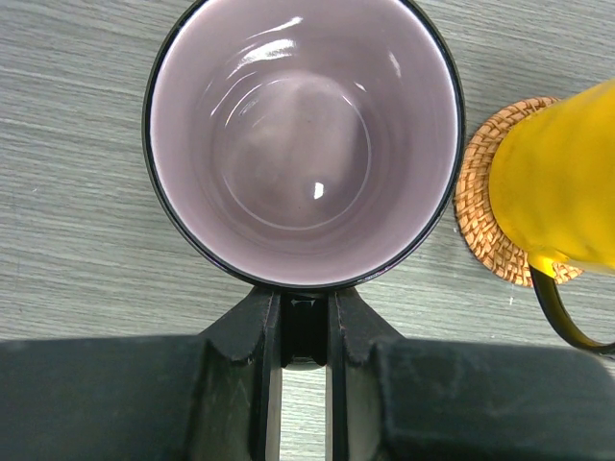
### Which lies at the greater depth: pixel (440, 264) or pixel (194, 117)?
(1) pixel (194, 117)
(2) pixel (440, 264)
(2)

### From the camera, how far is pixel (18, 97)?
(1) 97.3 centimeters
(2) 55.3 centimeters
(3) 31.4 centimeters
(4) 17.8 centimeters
(4)

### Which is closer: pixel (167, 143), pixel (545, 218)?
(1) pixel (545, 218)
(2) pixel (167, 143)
(2)

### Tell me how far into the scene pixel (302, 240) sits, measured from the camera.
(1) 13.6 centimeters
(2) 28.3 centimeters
(1)

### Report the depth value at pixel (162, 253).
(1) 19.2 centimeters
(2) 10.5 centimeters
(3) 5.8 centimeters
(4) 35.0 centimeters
(1)

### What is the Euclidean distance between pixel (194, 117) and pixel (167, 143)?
1.7 centimeters

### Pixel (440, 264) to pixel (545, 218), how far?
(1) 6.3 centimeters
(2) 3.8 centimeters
(1)

